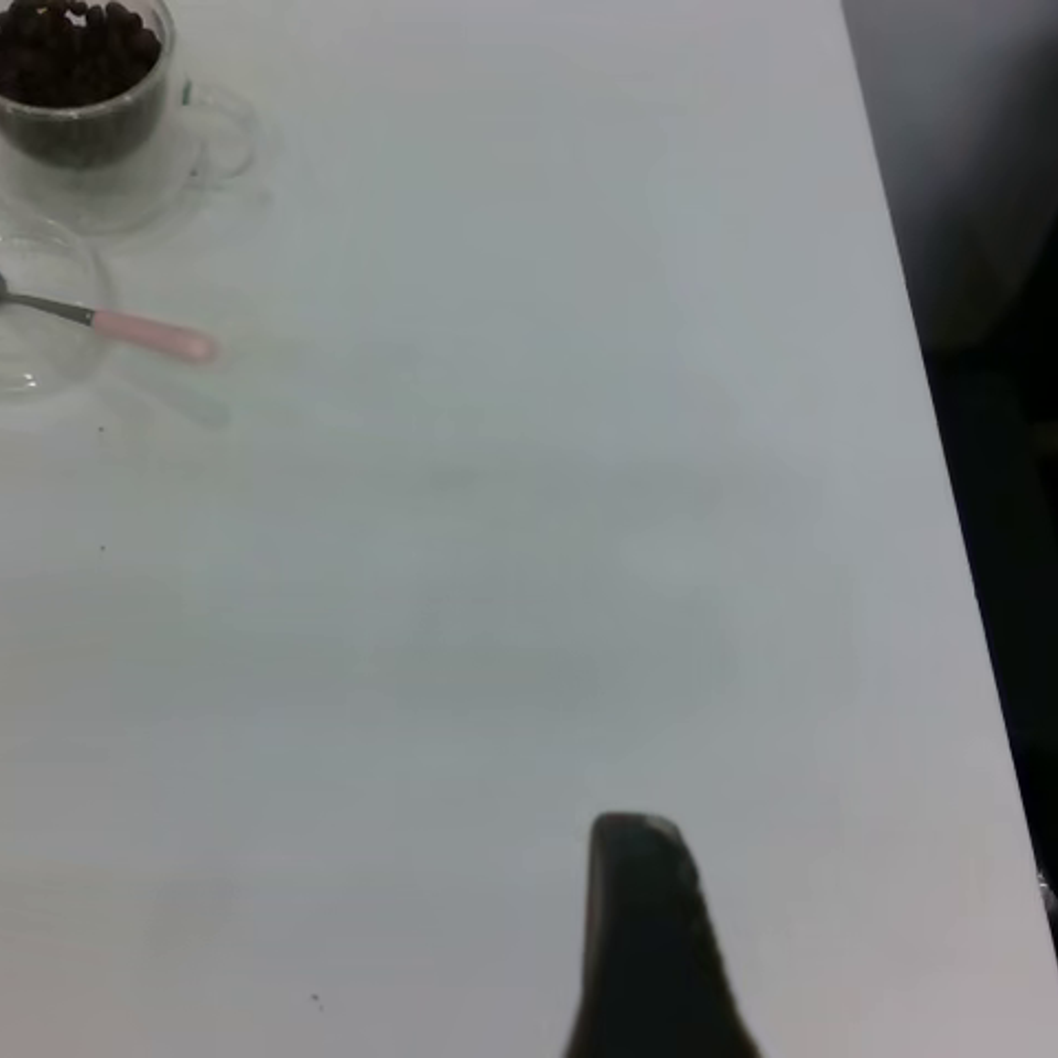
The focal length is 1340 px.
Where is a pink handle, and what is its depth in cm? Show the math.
Position in the image: (170, 340)
Opposite edges: (96, 317), (214, 352)
Size in the image = sqrt((214 - 96)^2 + (352 - 317)^2) = 123 px
Real size ≈ 5.1 cm
Distance from the camera = focal length * real size / size in the image = 1340 * 5.1 / 123 = 55.6 cm
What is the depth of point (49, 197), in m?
0.589
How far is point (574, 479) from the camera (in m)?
0.537
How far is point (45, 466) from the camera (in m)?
0.527
